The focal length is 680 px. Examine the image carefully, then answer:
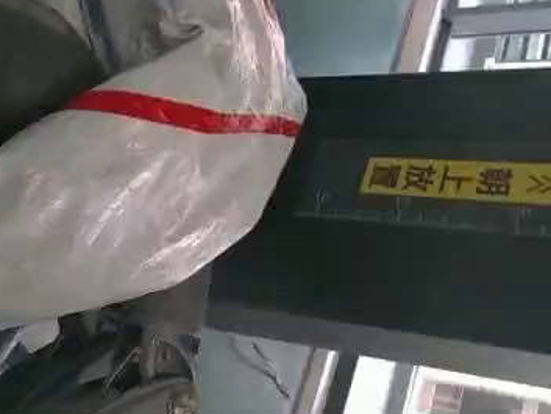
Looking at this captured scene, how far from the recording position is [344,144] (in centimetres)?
33.9

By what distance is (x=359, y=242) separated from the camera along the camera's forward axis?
30.7cm

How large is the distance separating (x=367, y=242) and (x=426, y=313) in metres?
0.042

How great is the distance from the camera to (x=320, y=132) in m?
0.349

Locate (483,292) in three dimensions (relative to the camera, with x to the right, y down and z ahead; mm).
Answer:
(78, 34, 278)

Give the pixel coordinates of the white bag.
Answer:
(100, 182)

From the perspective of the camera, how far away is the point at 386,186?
0.319 meters

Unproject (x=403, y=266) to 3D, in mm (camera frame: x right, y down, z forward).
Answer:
(51, 25, 295)

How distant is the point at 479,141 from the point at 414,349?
3.77 inches

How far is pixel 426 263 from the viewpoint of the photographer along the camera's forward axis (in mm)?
293

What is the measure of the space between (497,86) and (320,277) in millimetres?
119

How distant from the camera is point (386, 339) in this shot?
291mm

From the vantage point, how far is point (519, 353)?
0.865 feet

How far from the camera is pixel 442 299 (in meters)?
0.282
